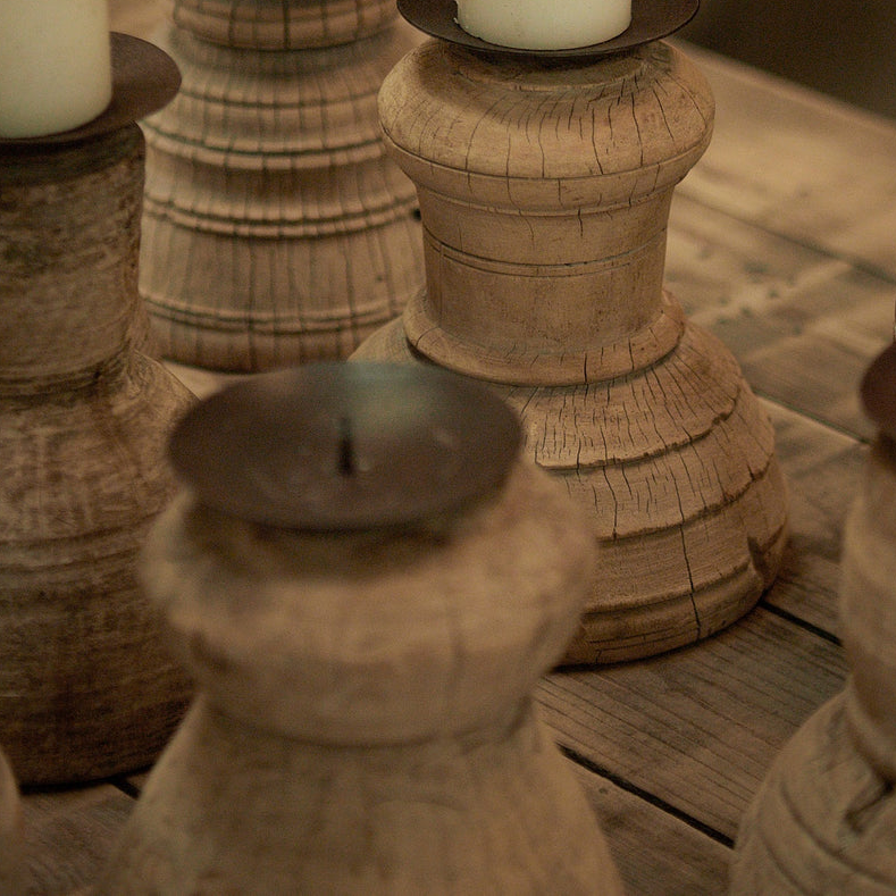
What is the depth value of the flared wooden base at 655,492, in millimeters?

1026mm

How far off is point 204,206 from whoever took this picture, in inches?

47.7in

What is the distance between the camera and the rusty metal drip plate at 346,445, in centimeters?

80.9cm

